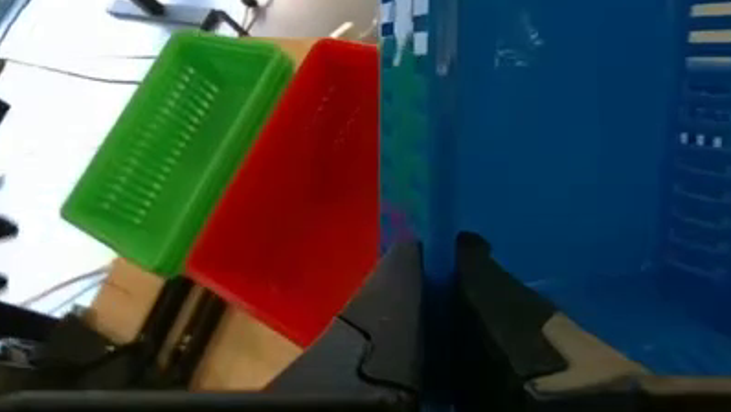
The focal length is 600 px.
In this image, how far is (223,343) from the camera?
0.576 m

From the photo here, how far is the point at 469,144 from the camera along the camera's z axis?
7.08 inches

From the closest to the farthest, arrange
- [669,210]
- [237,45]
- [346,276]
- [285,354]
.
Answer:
1. [669,210]
2. [346,276]
3. [237,45]
4. [285,354]

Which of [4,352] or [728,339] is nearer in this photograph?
[728,339]

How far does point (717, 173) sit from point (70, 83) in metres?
2.941

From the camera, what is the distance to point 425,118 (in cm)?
10.0

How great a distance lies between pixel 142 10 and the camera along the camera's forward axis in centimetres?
267.0

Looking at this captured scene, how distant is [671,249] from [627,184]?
2.9 centimetres

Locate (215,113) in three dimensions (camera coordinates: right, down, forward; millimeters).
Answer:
(-113, -71, 451)

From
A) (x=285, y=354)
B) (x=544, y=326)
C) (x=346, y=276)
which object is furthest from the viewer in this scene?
(x=285, y=354)

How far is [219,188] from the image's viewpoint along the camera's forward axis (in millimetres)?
353

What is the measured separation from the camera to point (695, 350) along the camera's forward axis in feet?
0.580

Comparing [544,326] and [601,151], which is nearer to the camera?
[544,326]

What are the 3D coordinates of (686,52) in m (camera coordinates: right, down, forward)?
(0.108, -0.052, 0.194)

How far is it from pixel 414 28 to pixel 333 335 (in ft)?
0.210

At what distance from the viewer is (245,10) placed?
2.324 metres

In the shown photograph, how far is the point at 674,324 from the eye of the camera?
189 mm

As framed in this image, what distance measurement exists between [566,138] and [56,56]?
126.06 inches

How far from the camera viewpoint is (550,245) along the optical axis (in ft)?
0.646

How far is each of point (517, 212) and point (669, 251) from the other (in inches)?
2.42

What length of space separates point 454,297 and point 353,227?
0.939 ft

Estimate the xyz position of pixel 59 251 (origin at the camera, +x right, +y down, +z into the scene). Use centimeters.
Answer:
(-109.6, 15.9, 217.0)

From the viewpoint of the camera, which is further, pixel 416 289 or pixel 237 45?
pixel 237 45
